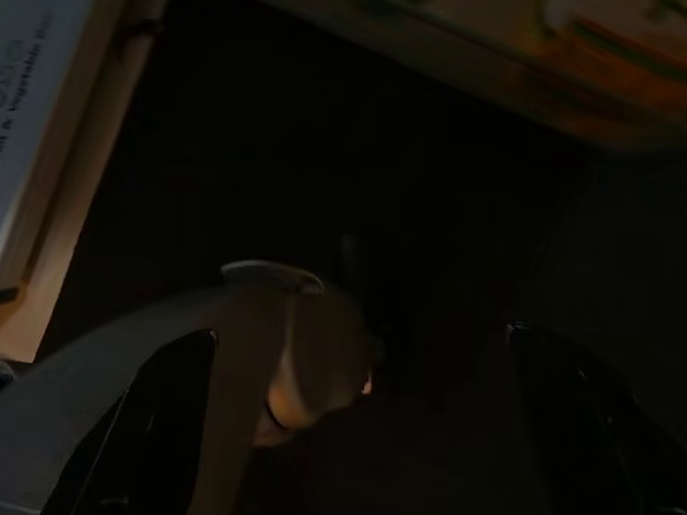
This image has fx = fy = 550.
Say whether point (585, 354) is located less than 22 cm from the camera that shot this. (yes/no) Yes.
Would you say point (162, 357) or point (15, 175) is farther from the camera? Point (15, 175).
What distance is point (53, 178) from the camera at? 65.8 cm.
Could you estimate how far point (47, 106) is from the camera? 59.8 cm.
In the actual world, point (47, 106) is how far from point (585, 354)? 65.6 cm.
Is distance camera to point (8, 308) smaller than 100 cm? (yes/no) Yes.
